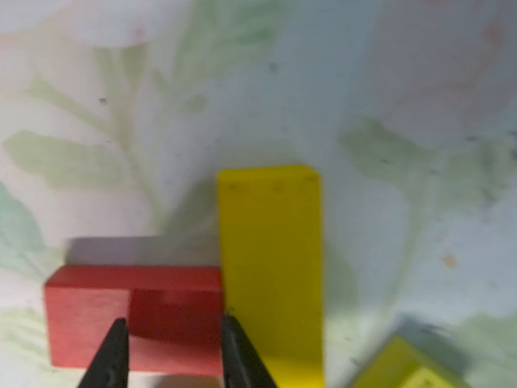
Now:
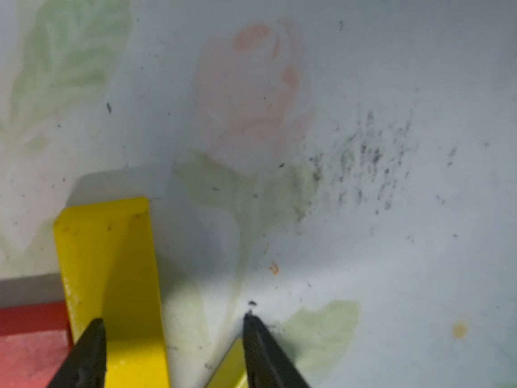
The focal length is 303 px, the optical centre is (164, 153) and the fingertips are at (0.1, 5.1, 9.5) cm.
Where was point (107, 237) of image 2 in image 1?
[273, 202]
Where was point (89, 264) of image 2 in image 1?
[250, 229]
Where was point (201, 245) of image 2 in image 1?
[360, 225]
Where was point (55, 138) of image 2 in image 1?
[215, 98]
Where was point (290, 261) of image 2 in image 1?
[472, 253]
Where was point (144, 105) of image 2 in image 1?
[311, 65]
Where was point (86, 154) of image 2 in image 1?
[244, 116]
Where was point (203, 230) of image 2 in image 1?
[364, 208]
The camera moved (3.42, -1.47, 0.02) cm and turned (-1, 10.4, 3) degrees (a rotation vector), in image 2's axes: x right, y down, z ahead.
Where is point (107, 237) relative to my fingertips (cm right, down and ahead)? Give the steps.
Match in image 1: (273, 202)
Lens distortion: small
Without the rotation = (273, 202) rotated by (1, -10.4, -3) degrees = (216, 190)
Shift in x = 216 - 107 = 109 px
Pixels from centre = 216 - 164 = 52 px
Depth = (focal length * move right - pixels from centre * move ahead) / shift = (303 * 3.42 - 52 * 0.02) / 109 = (1036.26 - 1.04) / 109 = 1035.22 / 109 = 9.5 cm
Right of the camera = (x - centre x) * depth / focal length = (107 - 164) * 9.5 / 303 = -1.8 cm
Down from the camera = (y - centre y) * depth / focal length = (237 - 153) * 9.5 / 303 = 2.6 cm
From the fingertips = (right, down, depth) - fingertips = (-1.8, 2.6, 9.5) - (0.1, 5.1, 9.5) = (-1.9, -2.5, 0.0) cm
Between the fingers? no
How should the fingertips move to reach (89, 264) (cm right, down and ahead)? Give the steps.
Match in image 1: (250, 229)
Lens distortion: small
Without the rotation = (250, 229) rotated by (1, -10.4, -3) degrees = (196, 218)
Shift in x = 196 - 89 = 107 px
Pixels from centre = 196 - 164 = 32 px
Depth = (focal length * move right - pixels from centre * move ahead) / shift = (303 * 3.42 - 32 * 0.02) / 107 = (1036.26 - 0.64) / 107 = 1035.62 / 107 = 9.7 cm
Right of the camera ~ -2.4 cm
Down from the camera ~ 3.3 cm
From the fingertips = (right, down, depth) - fingertips = (-2.4, 3.3, 9.7) - (0.1, 5.1, 9.5) = (-2.5, -1.8, 0.2) cm
Between the fingers? maybe
